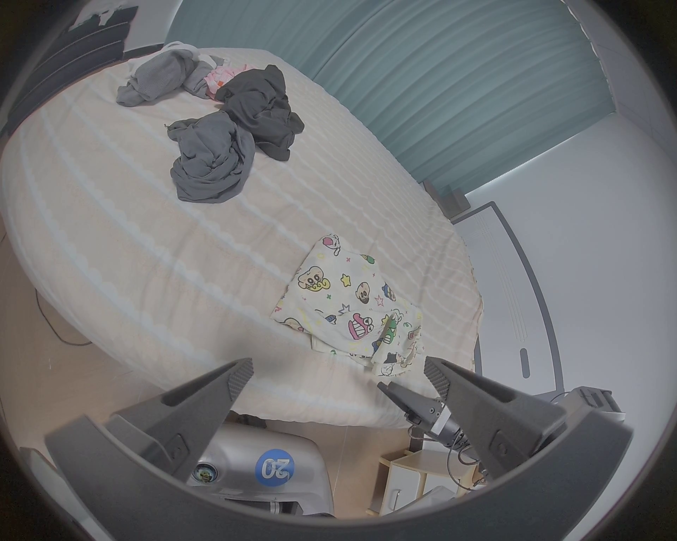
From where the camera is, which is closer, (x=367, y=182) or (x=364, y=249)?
(x=364, y=249)

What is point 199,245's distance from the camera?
21.1 centimetres

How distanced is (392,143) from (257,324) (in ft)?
5.648

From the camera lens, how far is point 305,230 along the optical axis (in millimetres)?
345

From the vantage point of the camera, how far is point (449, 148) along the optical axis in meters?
1.257

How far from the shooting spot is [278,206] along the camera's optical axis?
1.063 ft

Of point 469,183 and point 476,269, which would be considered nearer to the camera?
point 476,269

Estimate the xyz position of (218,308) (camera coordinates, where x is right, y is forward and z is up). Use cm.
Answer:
(-15.1, 20.4, -4.8)

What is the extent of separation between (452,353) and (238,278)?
741 mm

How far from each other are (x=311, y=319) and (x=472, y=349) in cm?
87.0

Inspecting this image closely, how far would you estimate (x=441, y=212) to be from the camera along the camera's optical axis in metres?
1.191

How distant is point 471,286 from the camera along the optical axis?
799 mm

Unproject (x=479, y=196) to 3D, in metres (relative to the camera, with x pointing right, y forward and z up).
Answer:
(1.336, 1.388, 0.702)

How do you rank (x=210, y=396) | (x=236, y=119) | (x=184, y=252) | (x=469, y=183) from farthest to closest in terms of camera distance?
(x=469, y=183), (x=236, y=119), (x=184, y=252), (x=210, y=396)

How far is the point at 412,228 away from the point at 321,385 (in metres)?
0.720

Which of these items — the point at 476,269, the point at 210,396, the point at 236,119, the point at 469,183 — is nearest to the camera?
the point at 210,396

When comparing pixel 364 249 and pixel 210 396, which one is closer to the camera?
pixel 210 396

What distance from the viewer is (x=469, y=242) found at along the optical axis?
126.1 centimetres

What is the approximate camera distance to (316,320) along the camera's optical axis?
24.5cm

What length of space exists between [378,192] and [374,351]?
56.6cm

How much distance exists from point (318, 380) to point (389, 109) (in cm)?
172.6

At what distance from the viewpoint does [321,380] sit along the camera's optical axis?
259mm

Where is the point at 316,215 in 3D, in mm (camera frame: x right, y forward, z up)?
(-46, 383, 120)
